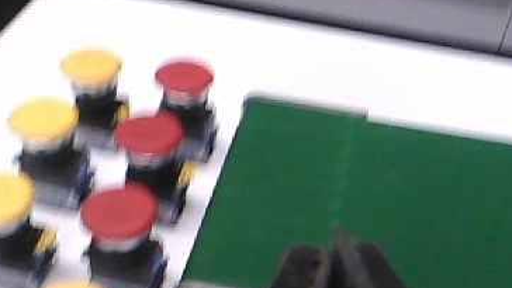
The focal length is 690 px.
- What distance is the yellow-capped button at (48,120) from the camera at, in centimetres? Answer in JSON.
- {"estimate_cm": 39.9}
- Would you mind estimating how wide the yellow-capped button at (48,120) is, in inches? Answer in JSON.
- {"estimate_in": 1.4}
